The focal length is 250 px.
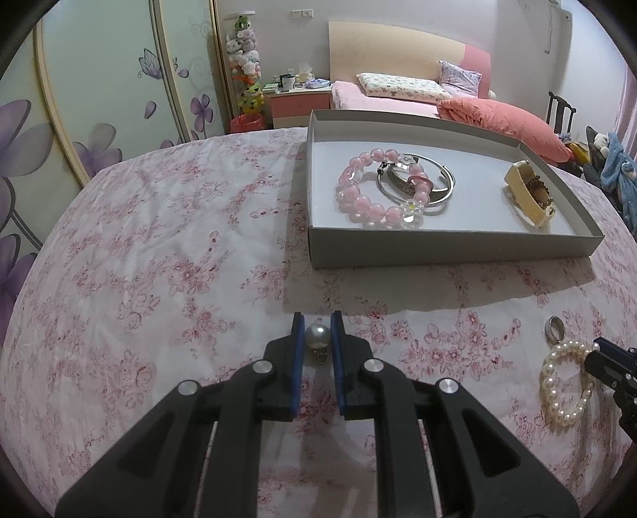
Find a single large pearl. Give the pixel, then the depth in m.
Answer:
(317,334), 0.114 m

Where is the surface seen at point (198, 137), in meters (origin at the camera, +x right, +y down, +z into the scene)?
(-0.769, -0.786, 1.299)

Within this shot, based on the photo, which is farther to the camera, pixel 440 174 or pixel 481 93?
pixel 481 93

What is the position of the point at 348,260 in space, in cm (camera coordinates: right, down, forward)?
(1.8, 0.0, 14.2)

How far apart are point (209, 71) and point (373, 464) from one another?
6.739 ft

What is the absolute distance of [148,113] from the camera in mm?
797

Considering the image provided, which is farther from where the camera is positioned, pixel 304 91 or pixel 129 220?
pixel 304 91

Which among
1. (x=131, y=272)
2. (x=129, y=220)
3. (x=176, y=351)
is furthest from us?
(x=129, y=220)

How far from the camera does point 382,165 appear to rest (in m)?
0.21

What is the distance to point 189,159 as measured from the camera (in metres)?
0.26

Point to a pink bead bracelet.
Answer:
[374,187]

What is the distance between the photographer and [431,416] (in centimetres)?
6.2

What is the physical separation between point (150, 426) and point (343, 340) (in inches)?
3.07

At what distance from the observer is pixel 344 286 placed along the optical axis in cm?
14.3

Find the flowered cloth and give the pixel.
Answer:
(159, 258)

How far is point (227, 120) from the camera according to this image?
175.1 cm

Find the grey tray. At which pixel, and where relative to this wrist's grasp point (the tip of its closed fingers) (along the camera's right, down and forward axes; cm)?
(438, 247), offset (7.1, -4.2, 0.2)

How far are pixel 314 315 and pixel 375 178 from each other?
0.14m

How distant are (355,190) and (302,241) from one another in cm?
5.8

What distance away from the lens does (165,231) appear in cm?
18.0

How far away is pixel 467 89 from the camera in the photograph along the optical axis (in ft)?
4.49
